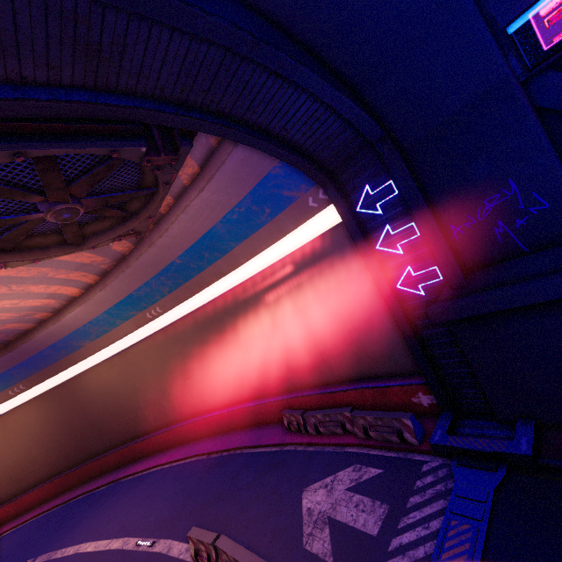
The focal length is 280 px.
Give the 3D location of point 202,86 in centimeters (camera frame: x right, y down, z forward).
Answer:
(-172, -425, 614)

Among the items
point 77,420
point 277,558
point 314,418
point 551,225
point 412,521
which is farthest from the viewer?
point 77,420

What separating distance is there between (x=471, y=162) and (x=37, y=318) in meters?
22.6

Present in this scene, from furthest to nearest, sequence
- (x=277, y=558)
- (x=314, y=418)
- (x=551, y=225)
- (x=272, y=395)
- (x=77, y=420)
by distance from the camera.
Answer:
(x=77, y=420)
(x=272, y=395)
(x=314, y=418)
(x=277, y=558)
(x=551, y=225)

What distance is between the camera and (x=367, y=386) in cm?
1153

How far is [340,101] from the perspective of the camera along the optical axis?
6887mm

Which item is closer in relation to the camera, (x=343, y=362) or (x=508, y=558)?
(x=508, y=558)

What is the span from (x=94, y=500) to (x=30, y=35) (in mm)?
23900

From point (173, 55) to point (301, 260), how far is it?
324 inches

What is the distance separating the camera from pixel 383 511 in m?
7.66

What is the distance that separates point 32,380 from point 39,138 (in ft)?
80.6

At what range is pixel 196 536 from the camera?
8953 mm

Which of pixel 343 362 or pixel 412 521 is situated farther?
pixel 343 362

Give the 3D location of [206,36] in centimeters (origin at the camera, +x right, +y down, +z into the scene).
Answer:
(-129, -426, 489)

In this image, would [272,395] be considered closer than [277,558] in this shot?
No

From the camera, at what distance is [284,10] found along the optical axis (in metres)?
5.59

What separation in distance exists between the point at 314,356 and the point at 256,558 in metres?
7.52

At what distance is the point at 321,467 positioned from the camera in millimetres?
10484

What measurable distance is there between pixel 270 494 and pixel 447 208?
11407mm

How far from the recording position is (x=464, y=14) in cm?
563

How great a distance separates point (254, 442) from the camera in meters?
14.6

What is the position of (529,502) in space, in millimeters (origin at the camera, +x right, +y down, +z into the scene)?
(5459, 4879, 6184)

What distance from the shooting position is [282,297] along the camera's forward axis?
44.4 ft
